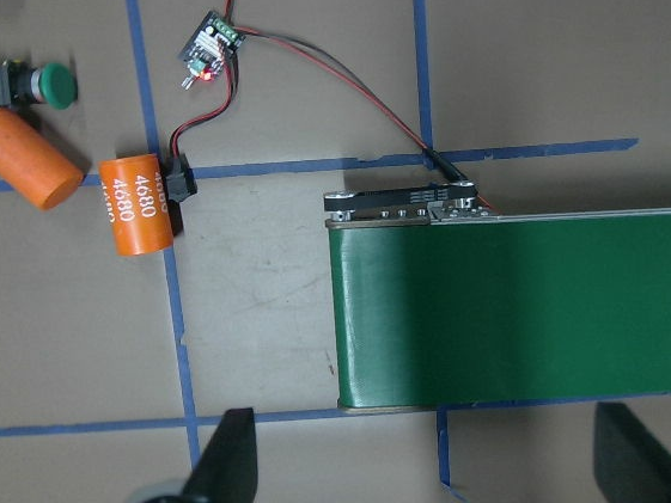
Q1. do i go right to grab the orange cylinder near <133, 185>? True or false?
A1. false

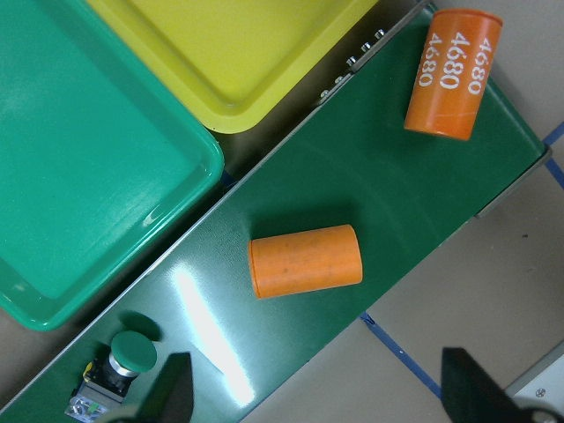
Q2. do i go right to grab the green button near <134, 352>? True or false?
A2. false

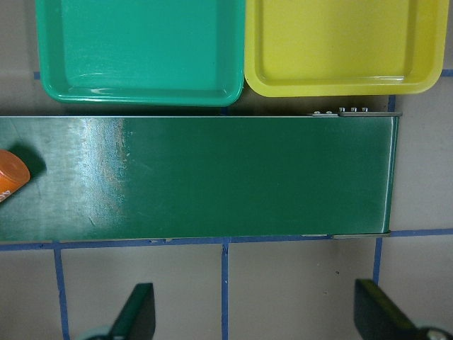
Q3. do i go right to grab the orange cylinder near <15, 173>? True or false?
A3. false

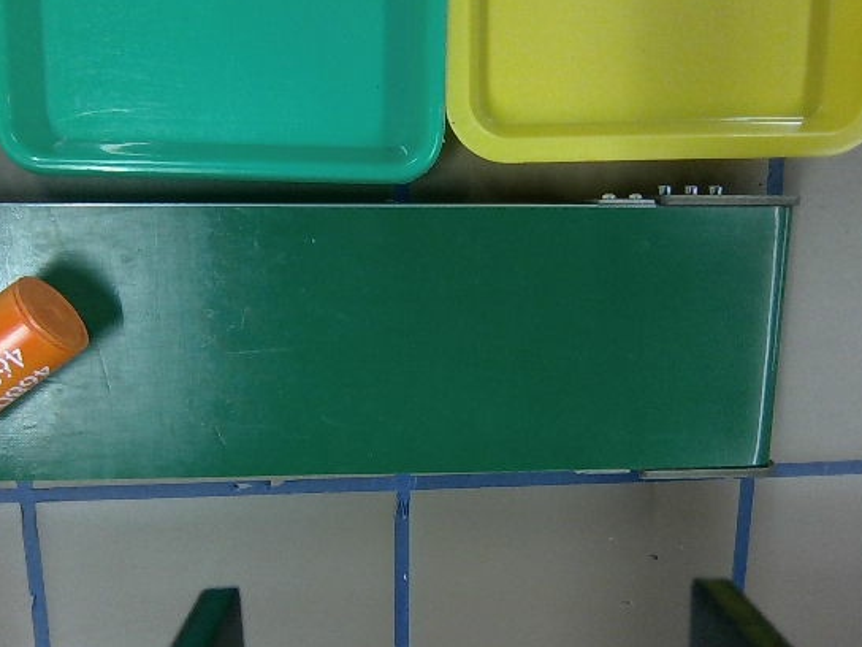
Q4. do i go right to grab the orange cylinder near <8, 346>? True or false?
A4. false

